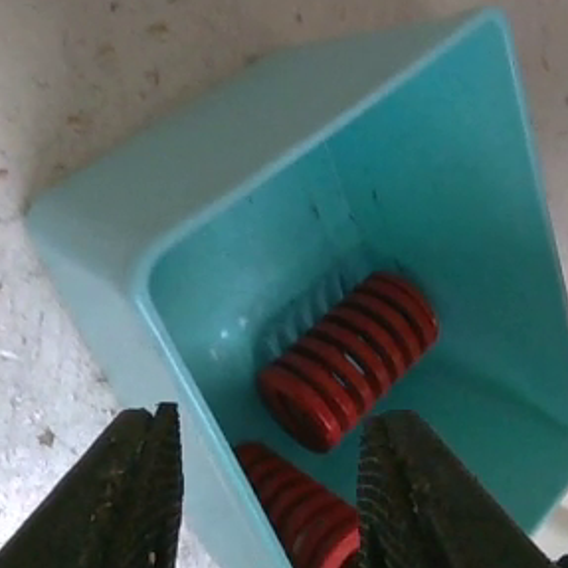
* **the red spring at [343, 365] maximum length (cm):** 5.7
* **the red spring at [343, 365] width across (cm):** 2.8
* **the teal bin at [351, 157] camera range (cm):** 23.4
